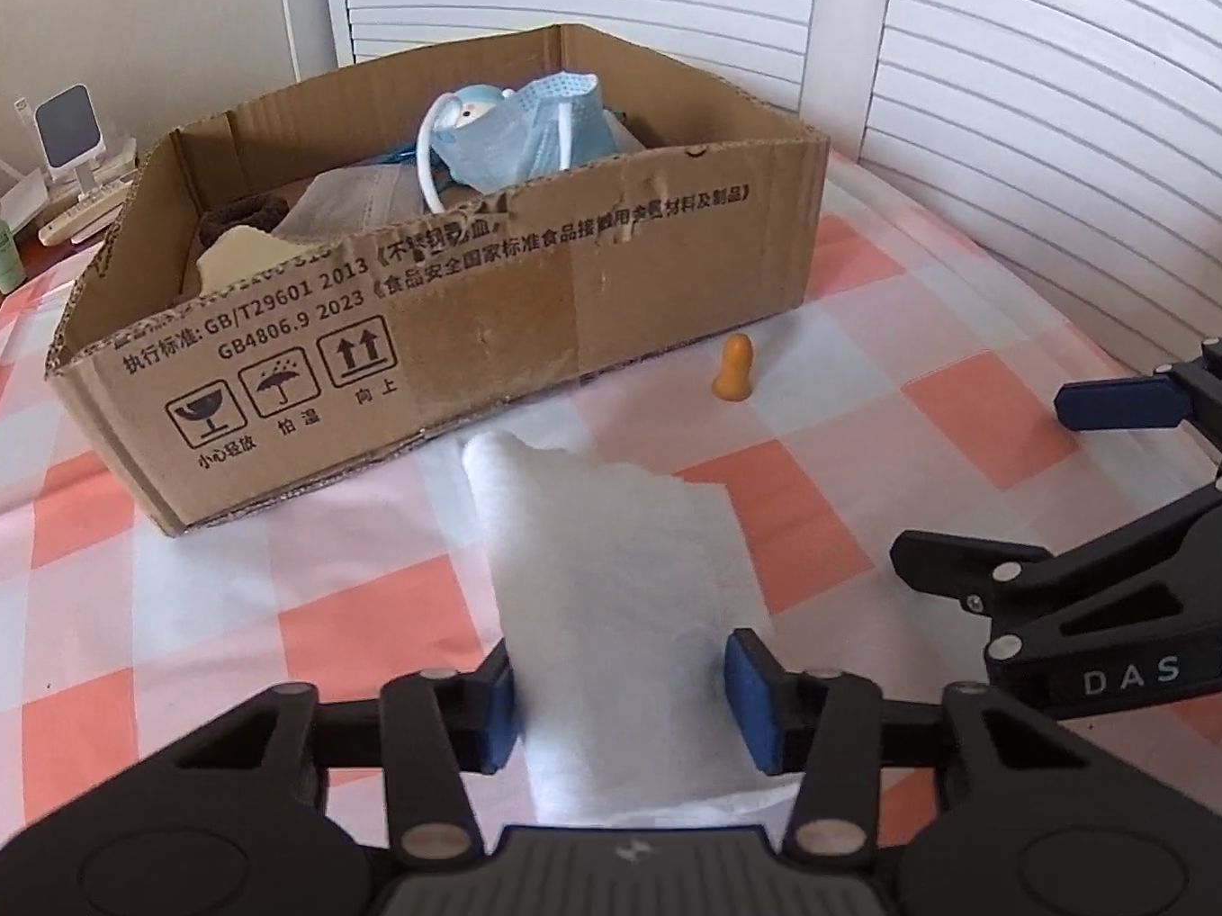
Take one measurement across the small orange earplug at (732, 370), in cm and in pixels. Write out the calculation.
Physical span ≈ 2.4 cm
Edge pixels: (730, 402), (736, 333)
Span in pixels = √((736 − 730)² + (402 − 333)²) = 69 px
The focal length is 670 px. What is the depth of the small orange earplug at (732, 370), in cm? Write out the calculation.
Distance from the camera = focal length × physical span / span in pixels = 670 × 2.4 / 69 = 23.3 cm
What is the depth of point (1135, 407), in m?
0.185
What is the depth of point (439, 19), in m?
0.616
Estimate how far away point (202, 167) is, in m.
0.292
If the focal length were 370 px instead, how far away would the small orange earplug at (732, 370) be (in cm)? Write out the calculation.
Distance from the camera = focal length × physical span / span in pixels = 370 × 2.4 / 69 = 12.9 cm
